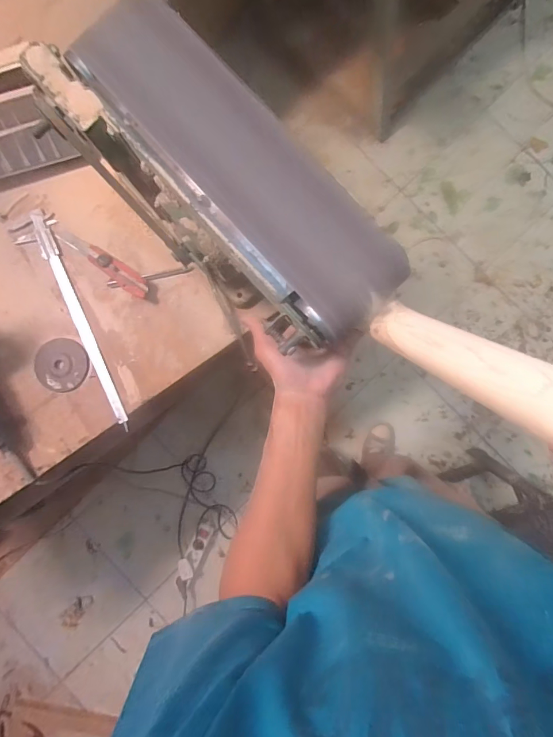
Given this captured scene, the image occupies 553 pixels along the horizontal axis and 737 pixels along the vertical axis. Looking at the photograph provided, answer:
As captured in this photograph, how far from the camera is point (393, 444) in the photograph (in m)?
1.331

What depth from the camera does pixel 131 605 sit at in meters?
1.348

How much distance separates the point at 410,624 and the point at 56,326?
2.128 ft

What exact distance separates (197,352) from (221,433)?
72.1cm

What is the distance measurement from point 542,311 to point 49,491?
5.681 ft

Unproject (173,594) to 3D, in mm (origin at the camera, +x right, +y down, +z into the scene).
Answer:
(-333, 729, 1264)

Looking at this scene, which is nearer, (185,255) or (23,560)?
(185,255)

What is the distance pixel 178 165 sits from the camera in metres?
0.387

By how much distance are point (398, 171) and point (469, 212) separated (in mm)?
283

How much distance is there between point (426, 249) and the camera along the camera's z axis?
1.362 metres

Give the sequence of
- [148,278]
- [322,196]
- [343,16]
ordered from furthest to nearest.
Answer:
[343,16], [148,278], [322,196]

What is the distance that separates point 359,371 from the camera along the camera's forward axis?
4.462 feet

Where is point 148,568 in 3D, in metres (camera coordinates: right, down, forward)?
(-0.442, 0.690, 1.355)

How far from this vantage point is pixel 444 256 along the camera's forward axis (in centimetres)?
135.9

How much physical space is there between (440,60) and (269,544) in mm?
1615

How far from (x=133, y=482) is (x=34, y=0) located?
1.194 meters

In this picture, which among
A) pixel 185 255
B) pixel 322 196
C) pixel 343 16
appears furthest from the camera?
pixel 343 16

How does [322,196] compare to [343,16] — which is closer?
[322,196]

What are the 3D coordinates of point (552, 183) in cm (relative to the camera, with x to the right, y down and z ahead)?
(92.7, -62.0, 131.6)

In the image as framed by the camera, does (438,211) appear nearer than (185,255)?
No

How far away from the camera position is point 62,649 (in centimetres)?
129.3

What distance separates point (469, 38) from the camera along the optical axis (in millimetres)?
1298

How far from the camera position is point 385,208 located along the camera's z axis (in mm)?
1359
